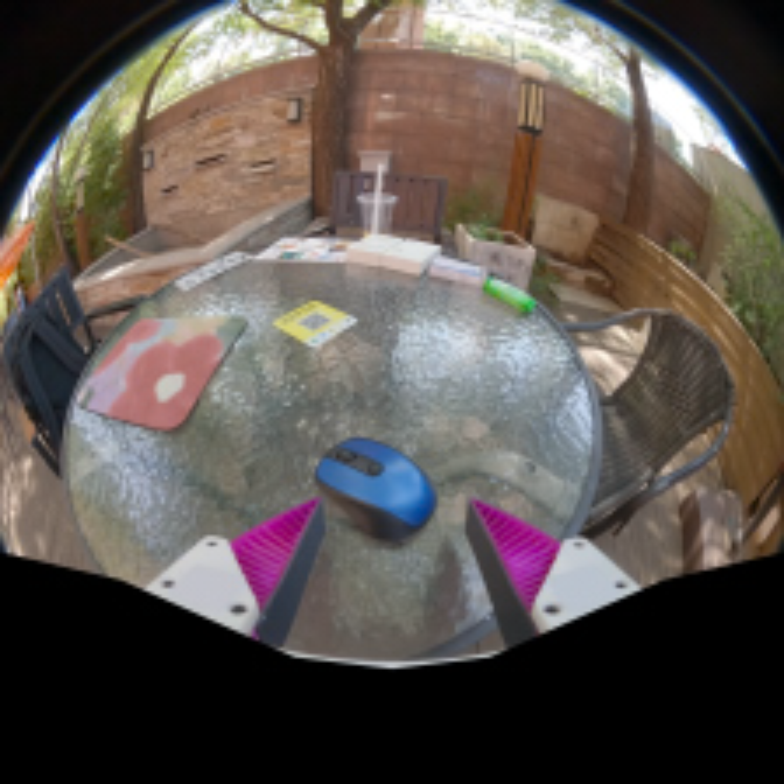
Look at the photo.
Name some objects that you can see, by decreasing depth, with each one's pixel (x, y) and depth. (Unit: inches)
1. wooden planter box: [512, 257]; 61.7 in
2. black chair: [421, 197]; 42.3 in
3. clear plastic cup: [365, 201]; 22.1 in
4. green highlighter: [491, 285]; 18.8 in
5. yellow QR code card: [313, 323]; 15.3 in
6. floral mouse pad: [159, 369]; 12.1 in
7. blue computer mouse: [376, 484]; 7.9 in

